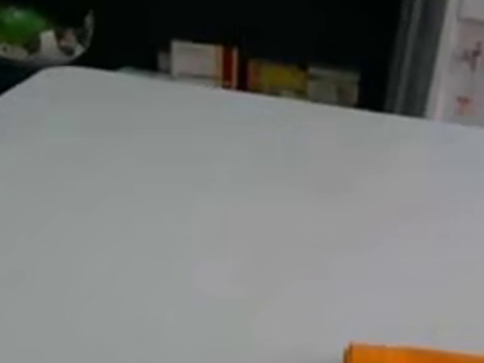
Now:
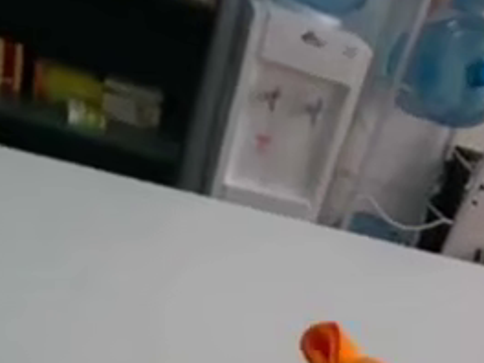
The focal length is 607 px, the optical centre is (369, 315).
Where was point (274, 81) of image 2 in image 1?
[474, 38]
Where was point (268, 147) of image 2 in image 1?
[470, 108]
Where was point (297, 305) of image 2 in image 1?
out of view
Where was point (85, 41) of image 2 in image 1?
[287, 35]
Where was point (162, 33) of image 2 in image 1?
[355, 15]
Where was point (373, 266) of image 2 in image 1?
out of view
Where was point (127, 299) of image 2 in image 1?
out of view
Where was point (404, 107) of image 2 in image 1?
out of view
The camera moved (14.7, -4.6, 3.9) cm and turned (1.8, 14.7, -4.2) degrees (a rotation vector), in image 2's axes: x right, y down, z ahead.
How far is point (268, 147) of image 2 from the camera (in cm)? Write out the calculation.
Match in image 1: (470, 108)
Lens distortion: small
Without the rotation = (470, 108) rotated by (-1.8, -14.7, 4.2) degrees = (327, 134)
Shift in x = 327 - 268 = 59 px
Pixels from centre = 327 - 369 = -42 px
Depth = (focal length · move right - pixels from centre · move ahead) / shift = (607 · 14.7 - (-42) · 3.9) / 59 = (8922.9 - (-163.8)) / 59 = 9086.7 / 59 = 154.0 cm
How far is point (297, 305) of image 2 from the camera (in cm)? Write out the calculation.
Match in image 1: out of view, so can't triangulate
Depth ≈ 49.4 cm
